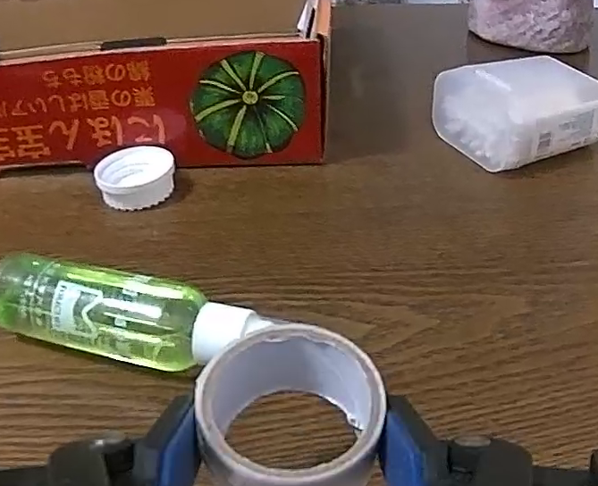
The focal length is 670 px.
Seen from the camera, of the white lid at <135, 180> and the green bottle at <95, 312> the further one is the white lid.
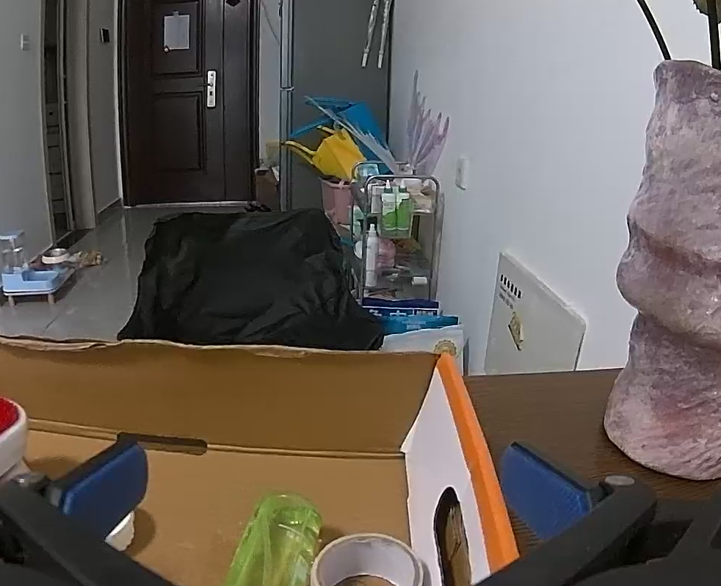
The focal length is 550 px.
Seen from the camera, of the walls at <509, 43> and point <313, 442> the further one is the walls at <509, 43>.
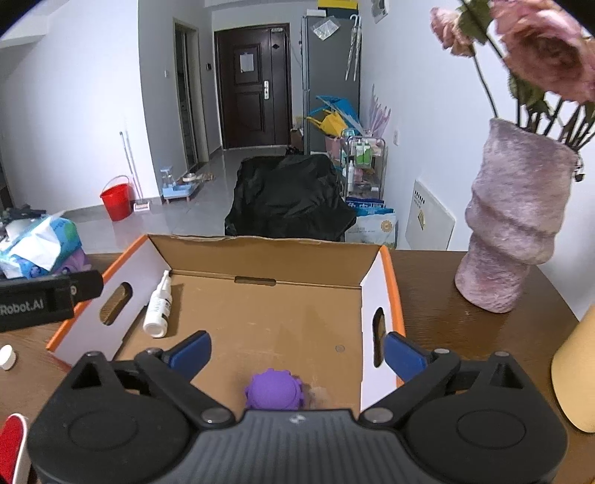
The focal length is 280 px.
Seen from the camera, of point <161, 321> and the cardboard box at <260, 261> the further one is the cardboard box at <260, 261>.
